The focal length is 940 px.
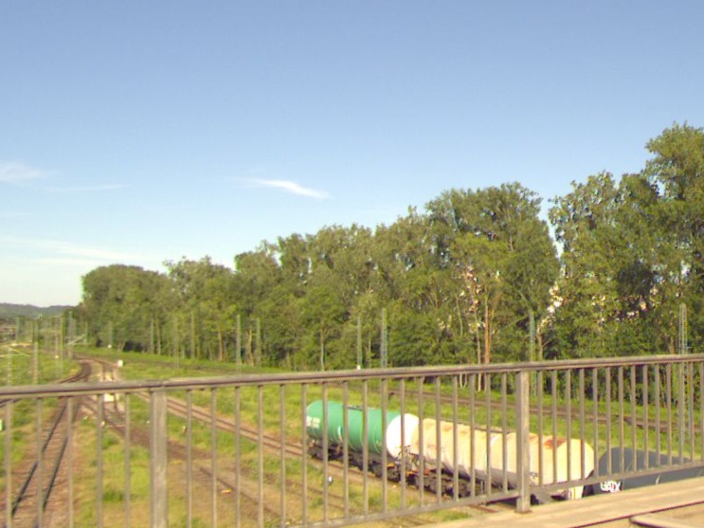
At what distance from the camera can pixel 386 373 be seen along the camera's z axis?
5.74 metres

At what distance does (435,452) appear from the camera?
54301mm

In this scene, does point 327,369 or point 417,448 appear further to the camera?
point 417,448

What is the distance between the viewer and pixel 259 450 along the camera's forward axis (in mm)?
74846

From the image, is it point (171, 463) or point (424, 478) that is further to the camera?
point (171, 463)

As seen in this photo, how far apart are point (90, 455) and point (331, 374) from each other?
246 feet

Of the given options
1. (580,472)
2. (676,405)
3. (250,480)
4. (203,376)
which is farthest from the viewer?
(250,480)

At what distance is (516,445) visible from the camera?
47.4m

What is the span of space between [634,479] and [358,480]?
2481 centimetres

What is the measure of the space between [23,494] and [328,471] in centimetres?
1814

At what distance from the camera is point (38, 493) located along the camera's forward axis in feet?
200

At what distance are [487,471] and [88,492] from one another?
81.3 ft

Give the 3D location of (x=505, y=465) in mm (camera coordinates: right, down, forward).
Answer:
(8013, 10084, 47943)

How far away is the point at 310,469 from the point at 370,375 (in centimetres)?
6100

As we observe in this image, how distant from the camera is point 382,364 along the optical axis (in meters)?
5.70

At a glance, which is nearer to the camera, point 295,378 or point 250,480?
point 295,378

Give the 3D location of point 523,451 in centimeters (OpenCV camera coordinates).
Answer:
(871, 917, 4683)

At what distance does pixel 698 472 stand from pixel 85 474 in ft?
147

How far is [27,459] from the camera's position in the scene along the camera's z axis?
76599 millimetres

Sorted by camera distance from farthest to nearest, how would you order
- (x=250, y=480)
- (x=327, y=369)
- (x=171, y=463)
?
(x=171, y=463)
(x=250, y=480)
(x=327, y=369)

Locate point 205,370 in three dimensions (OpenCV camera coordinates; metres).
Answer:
(-0.75, 0.54, 5.14)

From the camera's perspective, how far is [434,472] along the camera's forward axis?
183ft

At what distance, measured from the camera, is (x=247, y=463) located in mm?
68933
